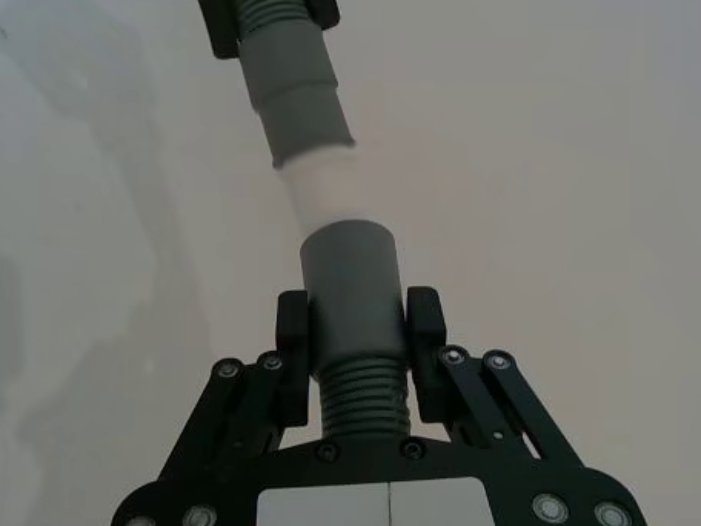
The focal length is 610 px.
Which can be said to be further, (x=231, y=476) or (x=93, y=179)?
(x=93, y=179)

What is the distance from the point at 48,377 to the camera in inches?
9.11

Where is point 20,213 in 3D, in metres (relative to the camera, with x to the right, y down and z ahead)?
(-0.139, -0.021, 0.249)

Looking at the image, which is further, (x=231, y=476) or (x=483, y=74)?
(x=483, y=74)

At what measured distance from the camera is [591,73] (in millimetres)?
411

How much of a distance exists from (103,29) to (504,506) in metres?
0.319

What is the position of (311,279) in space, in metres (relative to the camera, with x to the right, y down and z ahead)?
(-0.011, 0.004, 0.161)

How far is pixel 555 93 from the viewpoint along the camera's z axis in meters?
0.409

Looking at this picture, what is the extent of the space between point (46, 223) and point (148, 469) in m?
0.113

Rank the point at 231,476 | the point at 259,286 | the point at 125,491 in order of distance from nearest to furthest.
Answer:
the point at 231,476, the point at 125,491, the point at 259,286

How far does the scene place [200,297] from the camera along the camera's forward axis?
300 mm

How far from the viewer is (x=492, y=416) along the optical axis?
0.448 feet

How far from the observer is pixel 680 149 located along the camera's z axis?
1.294 feet

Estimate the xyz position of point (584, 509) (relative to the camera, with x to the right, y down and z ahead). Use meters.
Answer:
(0.041, 0.044, 0.109)

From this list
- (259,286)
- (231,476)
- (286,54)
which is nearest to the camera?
(231,476)

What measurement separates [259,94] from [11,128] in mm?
159

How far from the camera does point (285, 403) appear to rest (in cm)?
14.6

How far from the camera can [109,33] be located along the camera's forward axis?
1.070ft

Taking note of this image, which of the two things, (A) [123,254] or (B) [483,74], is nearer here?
(A) [123,254]

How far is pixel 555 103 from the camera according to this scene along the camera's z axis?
407 millimetres

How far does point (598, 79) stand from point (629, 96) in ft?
0.075

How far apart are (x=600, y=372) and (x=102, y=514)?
273 millimetres

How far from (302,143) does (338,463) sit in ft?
0.280
